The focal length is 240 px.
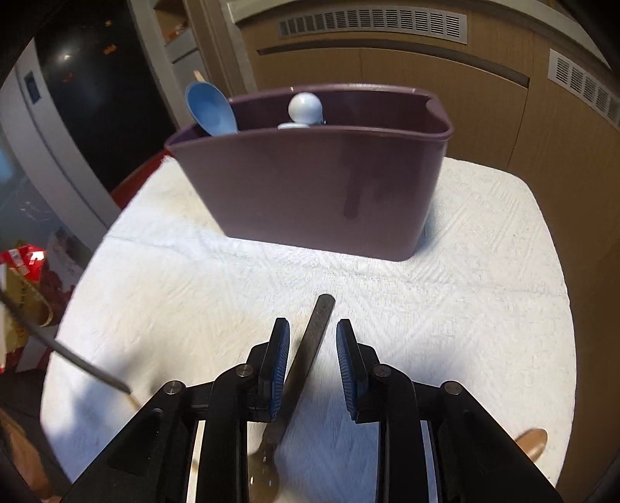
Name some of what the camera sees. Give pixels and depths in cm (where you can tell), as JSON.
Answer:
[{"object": "bin", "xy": [310, 186], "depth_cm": 13.5}, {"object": "cloth", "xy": [465, 279], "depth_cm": 15.5}, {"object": "blurred dark rod", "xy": [78, 360]}]

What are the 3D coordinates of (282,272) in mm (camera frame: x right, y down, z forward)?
(-22, 8, 185)

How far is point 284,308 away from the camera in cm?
16.7

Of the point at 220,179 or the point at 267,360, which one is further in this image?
the point at 220,179

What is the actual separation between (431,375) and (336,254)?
115 mm

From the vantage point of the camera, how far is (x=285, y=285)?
0.178 meters

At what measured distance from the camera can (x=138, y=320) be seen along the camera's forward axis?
7.03 inches

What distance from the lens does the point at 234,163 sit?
0.439 ft

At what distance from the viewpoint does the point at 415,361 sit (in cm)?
13.2

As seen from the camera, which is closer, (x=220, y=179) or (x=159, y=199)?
(x=220, y=179)

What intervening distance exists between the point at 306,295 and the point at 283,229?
5.3 centimetres

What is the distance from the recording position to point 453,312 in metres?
0.144

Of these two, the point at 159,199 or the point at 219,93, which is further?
the point at 159,199

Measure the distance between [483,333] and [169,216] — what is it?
340 millimetres

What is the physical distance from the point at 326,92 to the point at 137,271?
255 millimetres

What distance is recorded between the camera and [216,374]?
0.475 feet

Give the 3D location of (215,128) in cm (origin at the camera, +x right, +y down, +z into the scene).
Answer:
(-7.6, -10.7, 15.8)

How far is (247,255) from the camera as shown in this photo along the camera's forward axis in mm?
199
